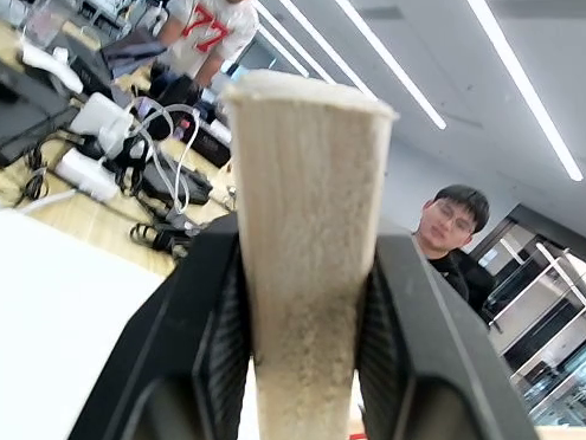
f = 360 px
Prompt: Which sits in front relative to the camera, point 105,133 or point 351,297? Use a full sentence.
Response: Looking at point 105,133 and point 351,297, what sits nearer the lens is point 351,297.

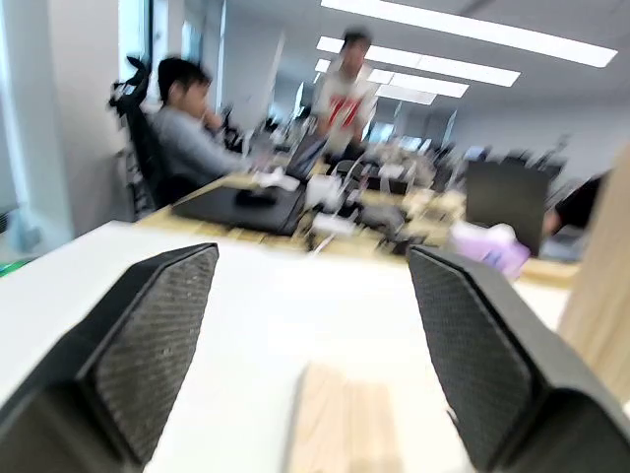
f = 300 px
Prompt: Which sits in front relative to the camera, point 184,347 or point 320,428? Use a full sentence.
Response: Looking at point 184,347 and point 320,428, what sits nearer the lens is point 184,347.

